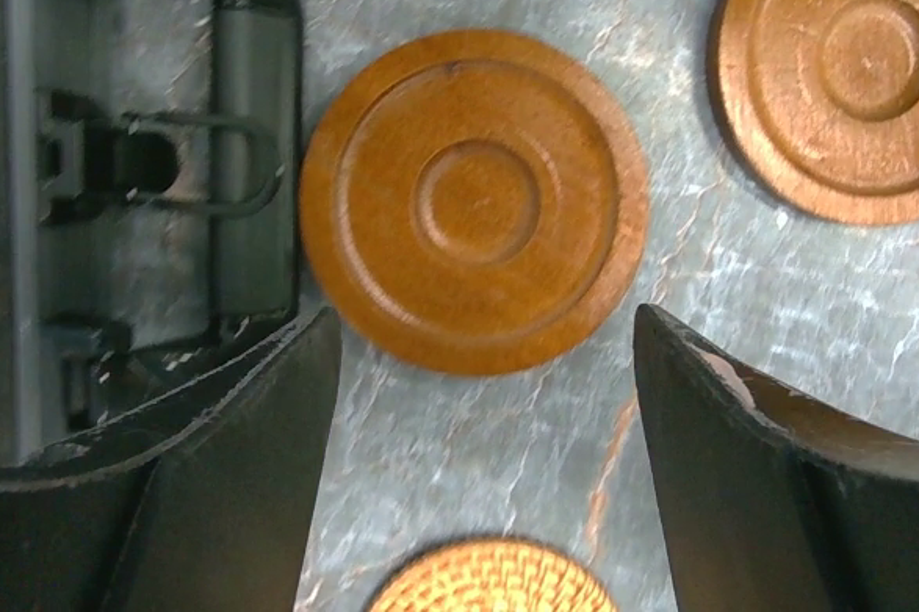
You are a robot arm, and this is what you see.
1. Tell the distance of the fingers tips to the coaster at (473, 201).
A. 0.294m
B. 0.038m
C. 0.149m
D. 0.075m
D.
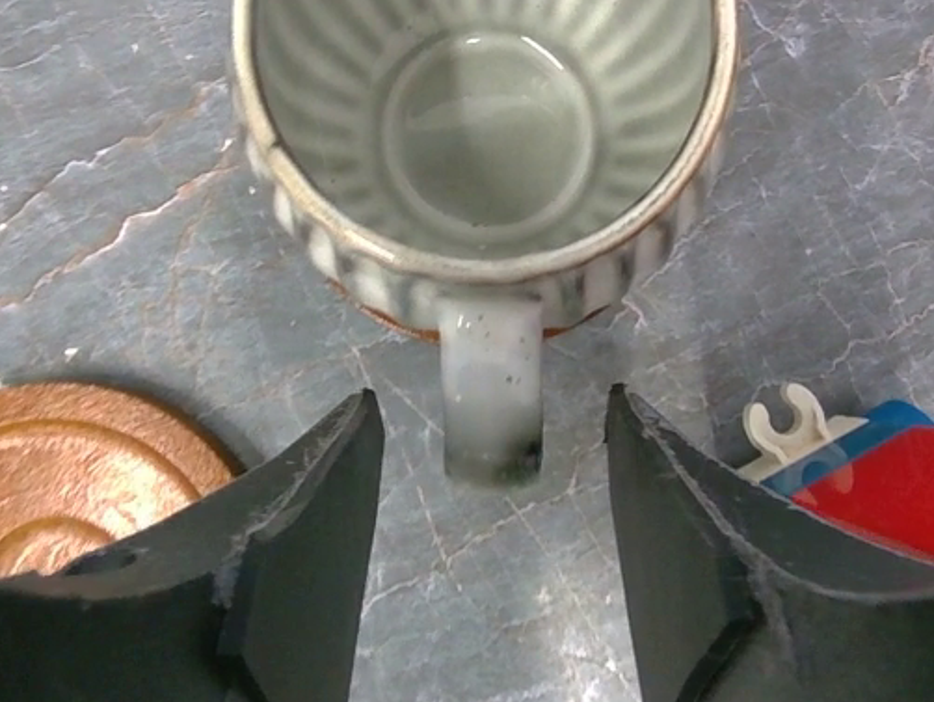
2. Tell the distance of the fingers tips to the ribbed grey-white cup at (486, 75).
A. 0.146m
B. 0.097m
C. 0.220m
B.
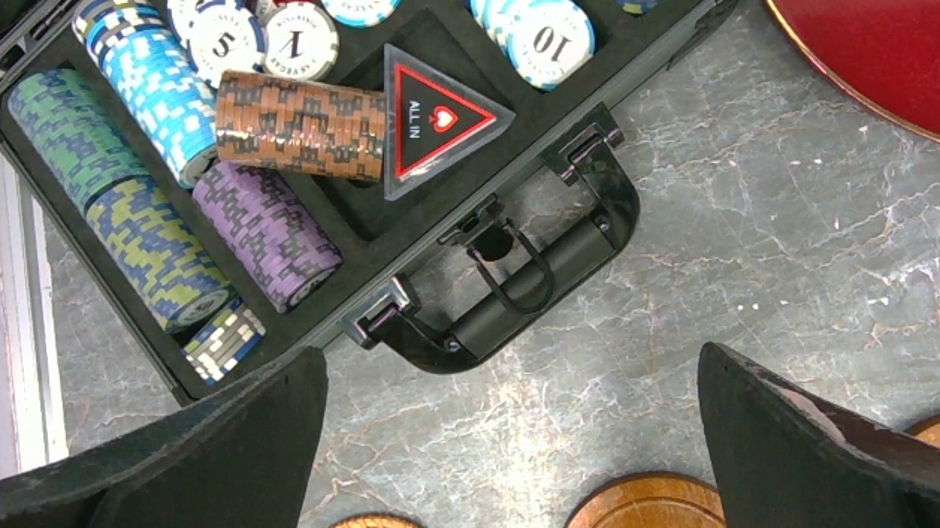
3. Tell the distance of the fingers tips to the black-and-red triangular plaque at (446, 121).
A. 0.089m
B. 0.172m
B.
